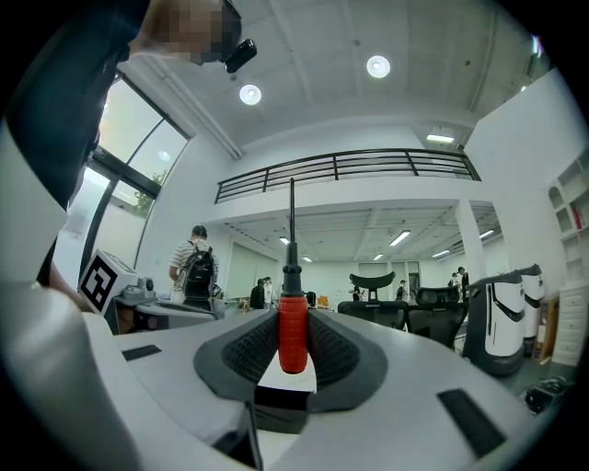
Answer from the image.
Going by depth from the camera, is the point at x=271, y=152 the nearer one relative to the point at x=340, y=240? Reply YES or NO.
YES.
What's the distance from my viewpoint to the point at x=303, y=180?
About 2.68 m.
Which of the point at x=368, y=174 and the point at x=196, y=224 is the camera farther from?
The point at x=196, y=224.
What distance separates the point at x=331, y=277 from the camera?
About 5.86 m.
